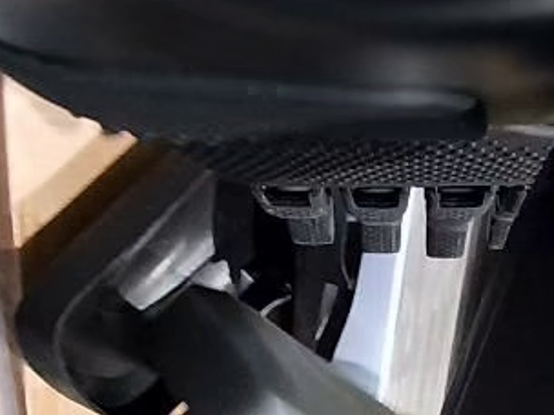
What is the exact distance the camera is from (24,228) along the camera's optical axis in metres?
0.34

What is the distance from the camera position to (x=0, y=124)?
0.33 m

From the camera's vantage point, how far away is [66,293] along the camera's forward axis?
12.77 inches

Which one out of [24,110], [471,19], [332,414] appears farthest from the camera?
[24,110]

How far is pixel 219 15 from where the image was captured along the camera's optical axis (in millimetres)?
54

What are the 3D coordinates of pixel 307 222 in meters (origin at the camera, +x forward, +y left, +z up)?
(0.164, -0.009, -0.005)

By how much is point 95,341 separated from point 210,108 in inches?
11.92

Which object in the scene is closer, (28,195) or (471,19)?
(471,19)

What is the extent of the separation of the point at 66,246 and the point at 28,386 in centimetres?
8.8

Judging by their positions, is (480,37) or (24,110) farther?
(24,110)

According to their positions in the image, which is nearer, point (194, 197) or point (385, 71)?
point (385, 71)

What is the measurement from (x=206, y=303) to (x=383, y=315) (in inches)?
9.98

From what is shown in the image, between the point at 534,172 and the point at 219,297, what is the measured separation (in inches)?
9.06

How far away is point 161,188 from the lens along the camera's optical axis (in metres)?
0.36

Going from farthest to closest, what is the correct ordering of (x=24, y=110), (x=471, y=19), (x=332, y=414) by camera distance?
(x=24, y=110)
(x=332, y=414)
(x=471, y=19)

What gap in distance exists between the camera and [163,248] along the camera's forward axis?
352 millimetres

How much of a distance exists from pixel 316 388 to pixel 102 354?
13.0 centimetres

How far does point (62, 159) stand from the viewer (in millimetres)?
341

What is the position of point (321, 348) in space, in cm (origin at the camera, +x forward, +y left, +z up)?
(49.8, -3.9, -12.9)

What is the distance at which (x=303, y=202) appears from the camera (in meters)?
0.16

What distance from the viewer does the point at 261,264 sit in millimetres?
432

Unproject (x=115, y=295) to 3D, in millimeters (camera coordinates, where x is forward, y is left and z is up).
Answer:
(340, 88, -52)

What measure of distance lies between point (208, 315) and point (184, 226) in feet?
0.28
